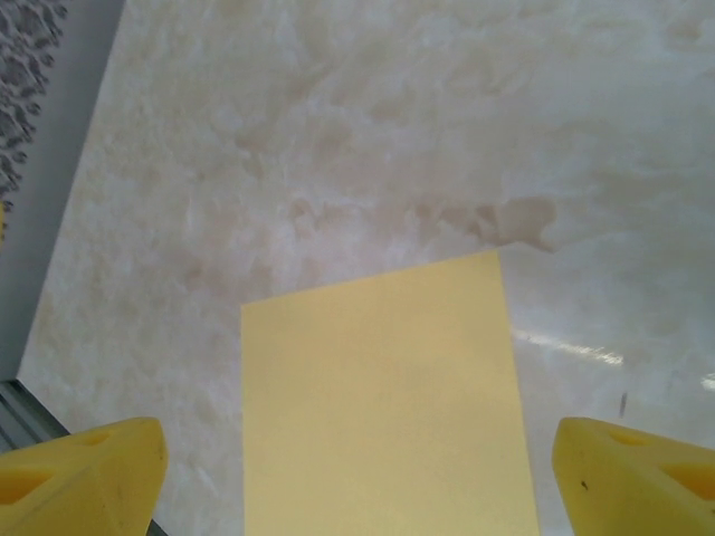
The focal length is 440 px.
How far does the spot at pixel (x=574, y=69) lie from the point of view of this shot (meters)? 0.218 m
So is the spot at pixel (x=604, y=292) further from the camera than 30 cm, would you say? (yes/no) no
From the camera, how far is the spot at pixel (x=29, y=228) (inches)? 19.6 in
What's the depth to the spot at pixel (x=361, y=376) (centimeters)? 25.5 cm
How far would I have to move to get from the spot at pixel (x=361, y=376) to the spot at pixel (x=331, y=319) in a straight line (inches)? 1.6 in
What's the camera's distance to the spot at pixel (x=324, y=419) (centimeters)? 26.4 cm
